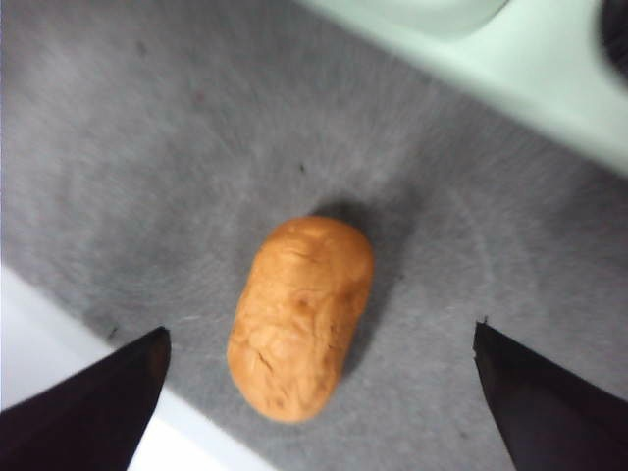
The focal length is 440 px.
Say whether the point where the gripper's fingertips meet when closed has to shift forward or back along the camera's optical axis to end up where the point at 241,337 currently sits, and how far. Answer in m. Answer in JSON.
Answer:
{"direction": "forward", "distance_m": 0.061}

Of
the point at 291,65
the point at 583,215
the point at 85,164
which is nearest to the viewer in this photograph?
the point at 583,215

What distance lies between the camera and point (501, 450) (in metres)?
0.20

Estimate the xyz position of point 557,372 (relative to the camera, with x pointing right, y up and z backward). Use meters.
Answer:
(0.049, -0.029, -0.093)

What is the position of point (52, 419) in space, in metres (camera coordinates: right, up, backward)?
(-0.047, -0.032, -0.077)

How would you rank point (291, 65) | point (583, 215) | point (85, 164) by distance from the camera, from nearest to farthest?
point (583, 215) → point (291, 65) → point (85, 164)

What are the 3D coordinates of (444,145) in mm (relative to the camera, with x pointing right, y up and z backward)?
(55, 40, -201)

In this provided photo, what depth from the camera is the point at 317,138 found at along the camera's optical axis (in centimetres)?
21.4

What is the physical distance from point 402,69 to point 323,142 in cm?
4.9

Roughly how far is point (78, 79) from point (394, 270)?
198 millimetres

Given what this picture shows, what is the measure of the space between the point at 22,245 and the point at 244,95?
0.524 ft

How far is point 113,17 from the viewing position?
9.30 inches

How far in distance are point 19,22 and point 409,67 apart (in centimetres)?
22.3

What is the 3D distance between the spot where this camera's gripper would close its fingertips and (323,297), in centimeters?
4.9

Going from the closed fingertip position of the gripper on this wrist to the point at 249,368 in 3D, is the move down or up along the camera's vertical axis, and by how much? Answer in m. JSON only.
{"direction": "down", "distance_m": 0.026}

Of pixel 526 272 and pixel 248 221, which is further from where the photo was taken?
pixel 248 221

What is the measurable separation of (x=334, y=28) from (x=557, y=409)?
185mm

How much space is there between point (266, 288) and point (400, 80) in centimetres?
11.3

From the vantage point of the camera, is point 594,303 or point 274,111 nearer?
point 594,303

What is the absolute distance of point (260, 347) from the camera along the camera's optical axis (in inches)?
7.10

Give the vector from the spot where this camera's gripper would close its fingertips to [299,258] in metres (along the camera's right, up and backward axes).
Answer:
(-0.010, 0.020, -0.052)

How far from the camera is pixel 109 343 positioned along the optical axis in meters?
0.25

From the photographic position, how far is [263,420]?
23.2cm

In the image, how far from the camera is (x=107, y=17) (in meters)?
0.24

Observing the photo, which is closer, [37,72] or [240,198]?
[240,198]

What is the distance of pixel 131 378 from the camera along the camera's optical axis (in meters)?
0.10

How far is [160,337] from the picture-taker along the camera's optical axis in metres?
0.12
